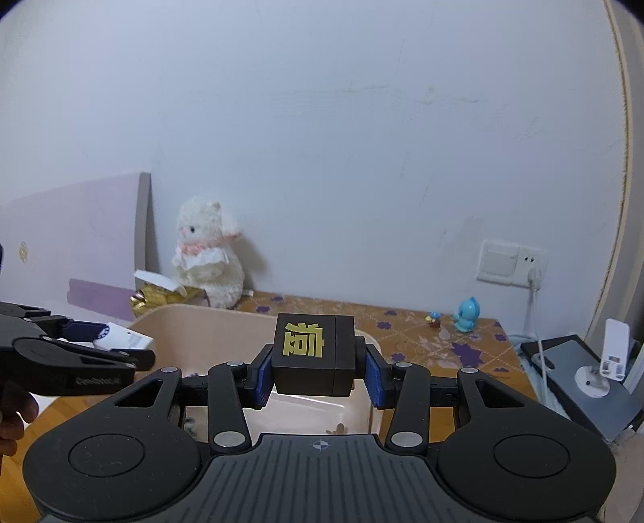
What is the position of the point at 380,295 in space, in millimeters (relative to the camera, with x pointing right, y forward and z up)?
(122, 616, -29)

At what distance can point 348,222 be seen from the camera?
573 mm

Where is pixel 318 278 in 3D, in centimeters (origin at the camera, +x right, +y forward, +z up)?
(-0.7, 62.8, 0.6)

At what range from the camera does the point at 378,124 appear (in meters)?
0.491

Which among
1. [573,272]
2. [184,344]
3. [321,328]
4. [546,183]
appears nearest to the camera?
[321,328]

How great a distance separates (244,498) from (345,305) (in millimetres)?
583

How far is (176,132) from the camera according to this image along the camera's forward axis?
558mm

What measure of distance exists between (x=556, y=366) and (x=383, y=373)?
586 millimetres

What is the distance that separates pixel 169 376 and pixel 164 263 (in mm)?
707

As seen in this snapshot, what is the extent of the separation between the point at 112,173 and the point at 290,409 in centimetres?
73.9

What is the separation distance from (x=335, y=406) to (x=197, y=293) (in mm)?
317

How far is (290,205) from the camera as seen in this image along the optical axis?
0.580 meters

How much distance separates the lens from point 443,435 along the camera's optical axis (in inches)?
11.83

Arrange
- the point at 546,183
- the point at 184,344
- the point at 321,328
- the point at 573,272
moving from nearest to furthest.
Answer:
the point at 321,328, the point at 184,344, the point at 546,183, the point at 573,272

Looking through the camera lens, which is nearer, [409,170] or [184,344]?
[184,344]

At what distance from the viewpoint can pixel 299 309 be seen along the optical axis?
1.945 ft

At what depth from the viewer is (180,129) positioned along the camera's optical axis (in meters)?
0.554

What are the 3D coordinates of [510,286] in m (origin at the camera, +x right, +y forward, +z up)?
(0.401, 0.550, -0.011)

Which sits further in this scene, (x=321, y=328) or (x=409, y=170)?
(x=409, y=170)

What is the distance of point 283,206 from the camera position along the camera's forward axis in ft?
1.917

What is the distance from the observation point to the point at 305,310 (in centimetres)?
59.3

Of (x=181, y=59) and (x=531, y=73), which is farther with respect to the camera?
(x=181, y=59)

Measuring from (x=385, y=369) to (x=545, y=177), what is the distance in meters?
0.597
